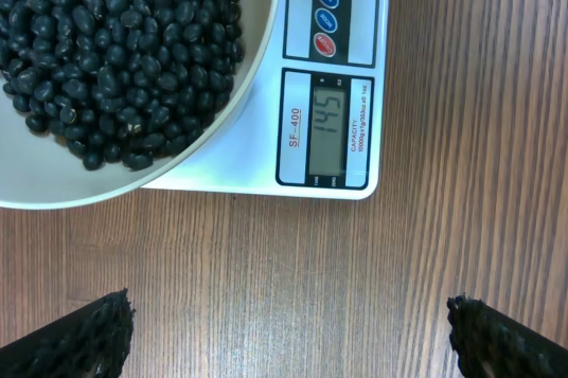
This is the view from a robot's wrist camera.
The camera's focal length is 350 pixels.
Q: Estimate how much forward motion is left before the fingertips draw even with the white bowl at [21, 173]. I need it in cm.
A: 6.3
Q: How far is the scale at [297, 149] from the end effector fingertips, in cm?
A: 11.9
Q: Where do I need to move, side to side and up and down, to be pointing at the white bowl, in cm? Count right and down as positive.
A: (-11.8, -1.5)
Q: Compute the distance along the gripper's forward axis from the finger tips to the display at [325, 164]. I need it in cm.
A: 11.8
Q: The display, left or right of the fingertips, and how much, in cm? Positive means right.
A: +1.6
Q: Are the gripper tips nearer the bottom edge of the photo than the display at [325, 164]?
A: yes
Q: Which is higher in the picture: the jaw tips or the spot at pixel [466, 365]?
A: the jaw tips
